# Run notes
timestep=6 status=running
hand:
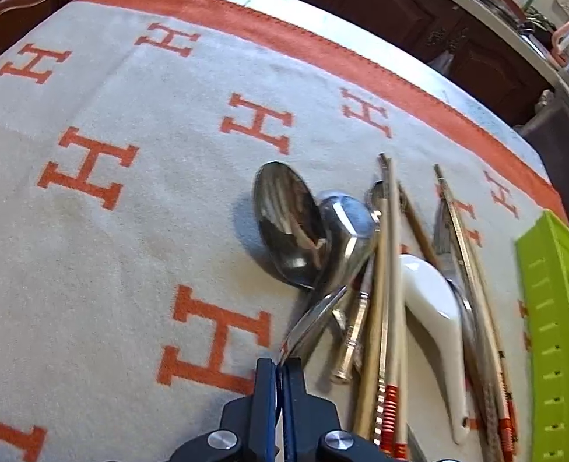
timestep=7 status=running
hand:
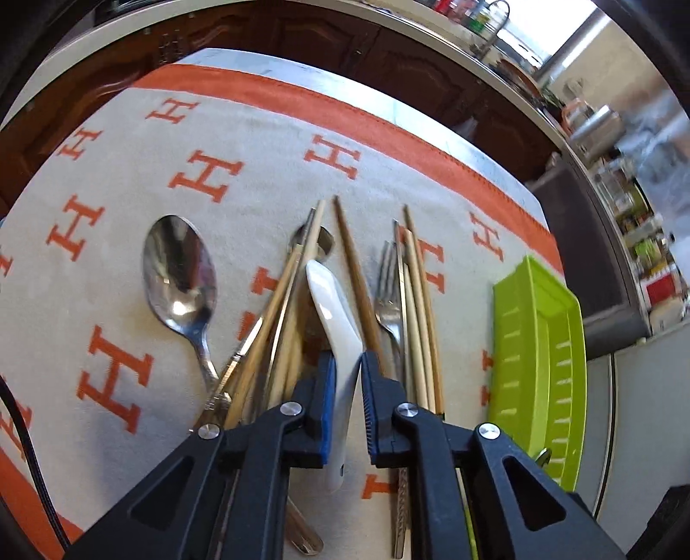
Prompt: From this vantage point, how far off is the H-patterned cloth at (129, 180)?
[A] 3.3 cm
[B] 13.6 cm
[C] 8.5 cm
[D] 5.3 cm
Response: [B]

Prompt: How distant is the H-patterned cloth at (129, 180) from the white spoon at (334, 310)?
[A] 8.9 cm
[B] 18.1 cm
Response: [B]

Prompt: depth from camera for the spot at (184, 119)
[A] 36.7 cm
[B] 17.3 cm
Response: [B]

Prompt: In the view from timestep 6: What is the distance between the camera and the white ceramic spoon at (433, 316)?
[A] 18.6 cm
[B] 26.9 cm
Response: [A]

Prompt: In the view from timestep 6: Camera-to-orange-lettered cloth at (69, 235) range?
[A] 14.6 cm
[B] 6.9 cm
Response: [A]

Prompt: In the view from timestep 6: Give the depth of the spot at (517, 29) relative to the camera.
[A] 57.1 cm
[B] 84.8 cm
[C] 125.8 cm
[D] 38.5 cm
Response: [B]

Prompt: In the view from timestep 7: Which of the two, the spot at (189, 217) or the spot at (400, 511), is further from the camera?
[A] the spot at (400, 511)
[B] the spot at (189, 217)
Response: [B]

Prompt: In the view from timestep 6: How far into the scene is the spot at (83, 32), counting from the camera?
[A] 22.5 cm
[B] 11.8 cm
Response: [A]

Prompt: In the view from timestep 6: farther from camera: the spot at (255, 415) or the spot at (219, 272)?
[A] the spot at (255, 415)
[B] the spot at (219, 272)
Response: [B]

